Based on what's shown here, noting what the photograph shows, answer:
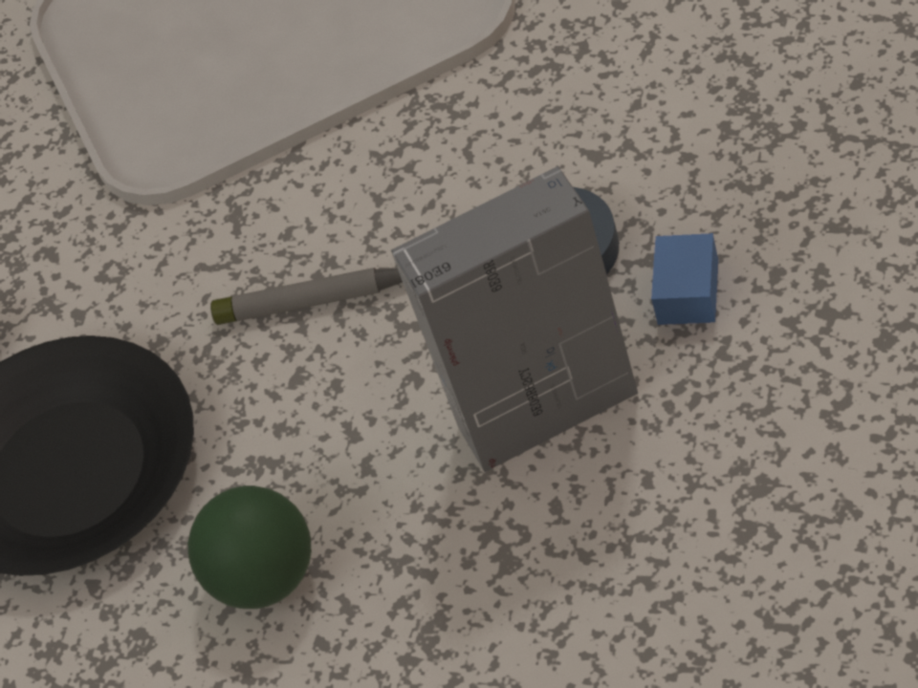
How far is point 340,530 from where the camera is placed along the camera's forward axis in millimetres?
1362

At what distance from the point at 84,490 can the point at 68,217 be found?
21.2cm

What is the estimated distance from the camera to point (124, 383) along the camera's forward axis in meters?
1.44

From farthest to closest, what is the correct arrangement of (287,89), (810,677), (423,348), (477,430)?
(287,89)
(423,348)
(477,430)
(810,677)

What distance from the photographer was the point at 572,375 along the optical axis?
1334mm

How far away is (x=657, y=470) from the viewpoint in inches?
52.81

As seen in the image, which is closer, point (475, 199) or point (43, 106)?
point (475, 199)

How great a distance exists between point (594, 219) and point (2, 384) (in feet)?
1.19

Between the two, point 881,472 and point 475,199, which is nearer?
point 881,472

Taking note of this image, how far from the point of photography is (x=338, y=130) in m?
1.54

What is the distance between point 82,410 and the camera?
4.740 ft

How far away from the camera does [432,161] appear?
1.50m

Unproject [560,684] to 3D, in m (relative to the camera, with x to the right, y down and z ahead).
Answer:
(0.053, 0.177, 1.277)

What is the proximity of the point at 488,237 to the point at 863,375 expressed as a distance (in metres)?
0.24

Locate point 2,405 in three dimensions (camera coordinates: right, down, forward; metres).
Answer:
(-0.269, 0.036, 1.450)

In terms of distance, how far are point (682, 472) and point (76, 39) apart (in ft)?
1.80

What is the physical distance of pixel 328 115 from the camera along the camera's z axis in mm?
1532
